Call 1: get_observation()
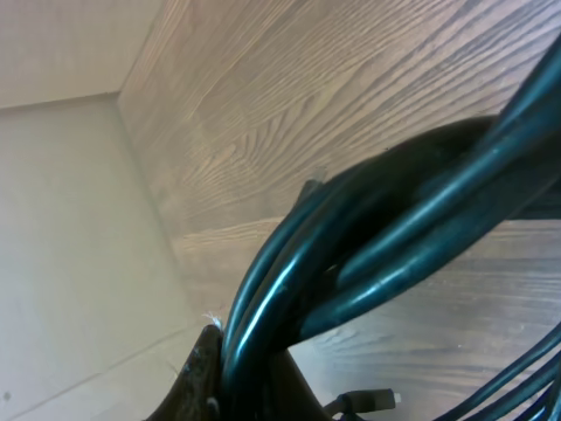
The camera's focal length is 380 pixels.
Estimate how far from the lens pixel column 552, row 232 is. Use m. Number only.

0.280

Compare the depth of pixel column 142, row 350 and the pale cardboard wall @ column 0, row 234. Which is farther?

pixel column 142, row 350

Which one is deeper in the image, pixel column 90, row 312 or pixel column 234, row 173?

pixel column 90, row 312

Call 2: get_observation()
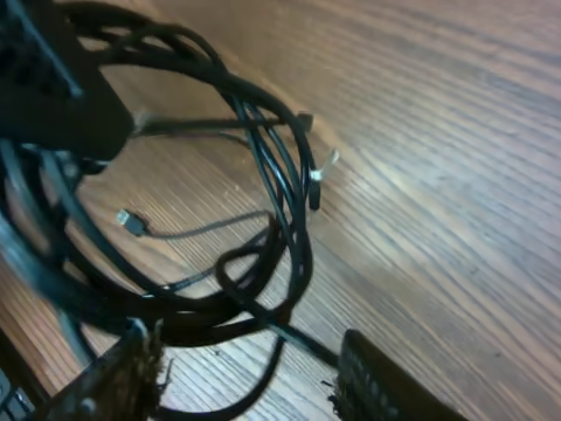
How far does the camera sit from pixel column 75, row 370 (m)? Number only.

0.353

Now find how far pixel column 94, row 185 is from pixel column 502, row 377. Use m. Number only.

0.363

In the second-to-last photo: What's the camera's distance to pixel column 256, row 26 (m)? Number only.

0.442

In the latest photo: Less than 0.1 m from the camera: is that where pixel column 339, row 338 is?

No

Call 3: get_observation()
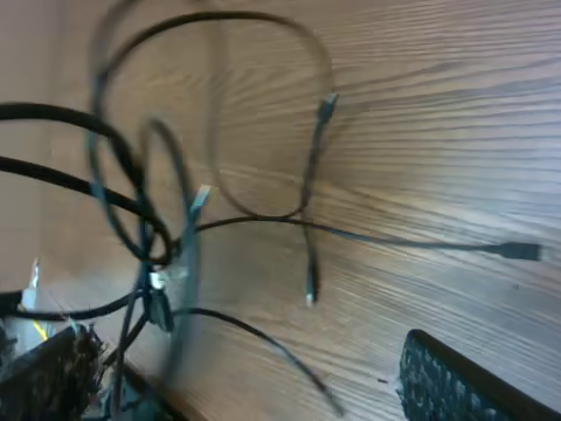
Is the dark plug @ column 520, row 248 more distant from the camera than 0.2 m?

Yes

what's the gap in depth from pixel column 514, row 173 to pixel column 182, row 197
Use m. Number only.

0.241

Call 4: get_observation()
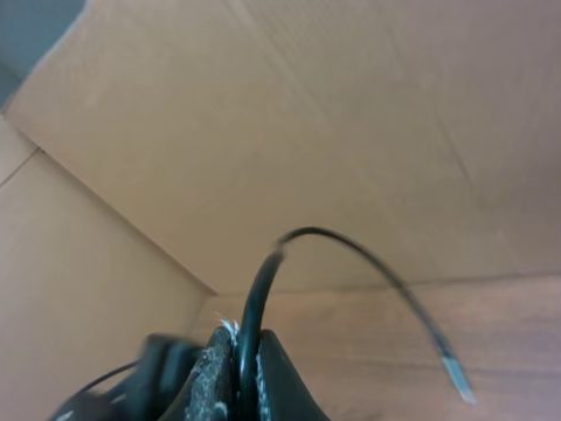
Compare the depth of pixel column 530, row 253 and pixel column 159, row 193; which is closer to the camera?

pixel column 530, row 253

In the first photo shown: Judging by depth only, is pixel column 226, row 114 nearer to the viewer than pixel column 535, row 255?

No

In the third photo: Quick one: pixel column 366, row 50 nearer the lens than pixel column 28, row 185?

Yes

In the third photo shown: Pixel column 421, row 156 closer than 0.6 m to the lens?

Yes

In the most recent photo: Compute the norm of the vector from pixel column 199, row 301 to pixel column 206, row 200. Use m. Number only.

0.534

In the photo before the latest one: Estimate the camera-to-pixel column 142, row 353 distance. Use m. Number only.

0.602

